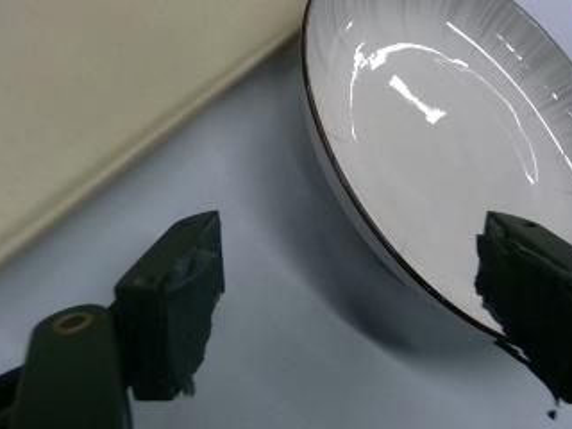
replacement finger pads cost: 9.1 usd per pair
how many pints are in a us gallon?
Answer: there are 8 pints in a us gallon.
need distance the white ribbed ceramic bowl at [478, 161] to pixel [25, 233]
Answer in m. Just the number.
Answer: 0.180
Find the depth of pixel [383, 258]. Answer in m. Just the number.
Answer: 0.118
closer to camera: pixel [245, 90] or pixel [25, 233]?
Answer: pixel [25, 233]
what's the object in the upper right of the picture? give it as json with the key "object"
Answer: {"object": "shallow white dish with a dark rim"}
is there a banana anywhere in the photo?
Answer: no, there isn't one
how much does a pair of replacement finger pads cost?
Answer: 9.1 usd
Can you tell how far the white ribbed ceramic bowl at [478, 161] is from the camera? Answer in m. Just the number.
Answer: 0.182
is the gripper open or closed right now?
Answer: the gripper is open, with its two fingers spread apart.
